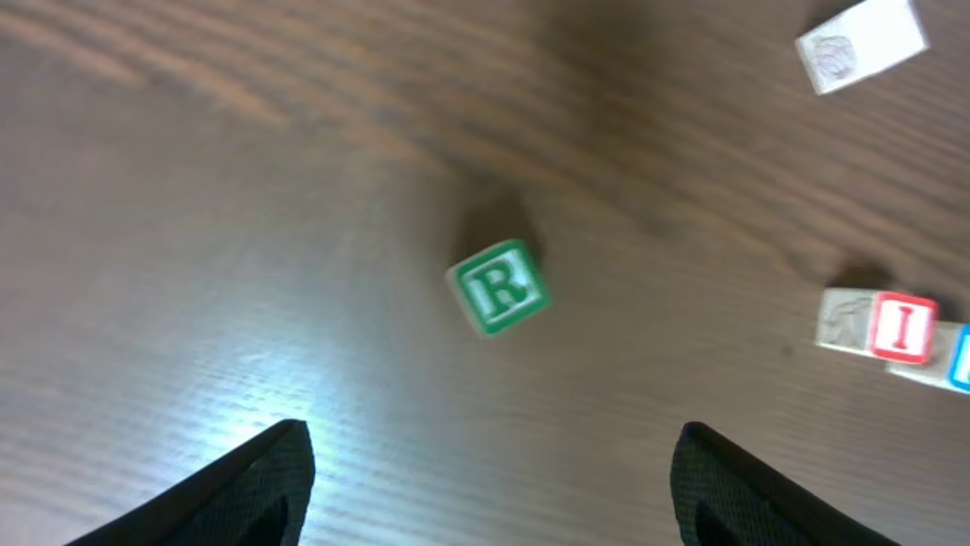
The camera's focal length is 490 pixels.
* **the block at 496,282 z distance from camera (inches):** 7.5
* **the block at 496,282 width across (inches):** 1.3
